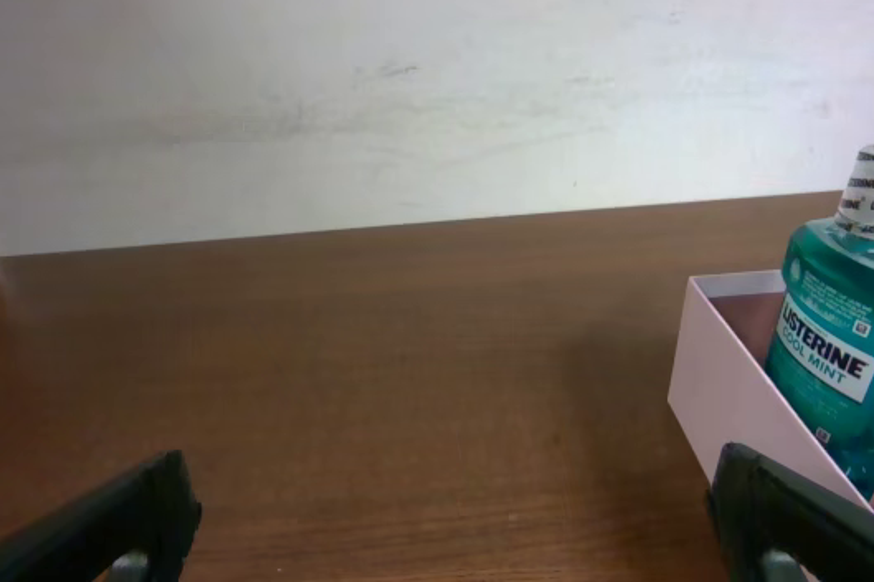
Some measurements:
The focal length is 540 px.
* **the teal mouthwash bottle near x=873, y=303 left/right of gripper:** right
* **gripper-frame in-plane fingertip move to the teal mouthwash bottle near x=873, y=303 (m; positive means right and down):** [0.17, 0.03]
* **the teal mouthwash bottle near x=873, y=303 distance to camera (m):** 0.22
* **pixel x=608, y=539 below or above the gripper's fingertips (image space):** below
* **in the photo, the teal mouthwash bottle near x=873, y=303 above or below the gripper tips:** above
